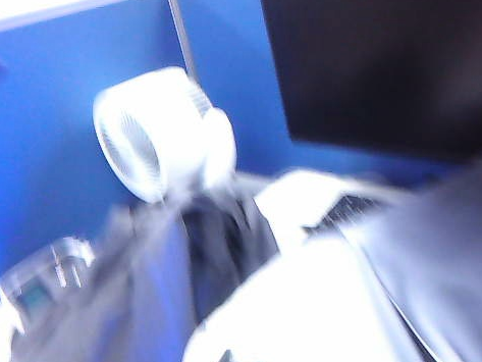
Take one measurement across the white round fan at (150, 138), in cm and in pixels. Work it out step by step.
Real size: about 22.8 cm
Edge pixels: (105, 154), (224, 114)
Size in pixels = sqrt((224 - 105)^2 + (154 - 114)^2) = 126 px
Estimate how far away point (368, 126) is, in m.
0.644
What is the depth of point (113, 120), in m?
0.802
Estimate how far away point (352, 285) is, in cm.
45.6
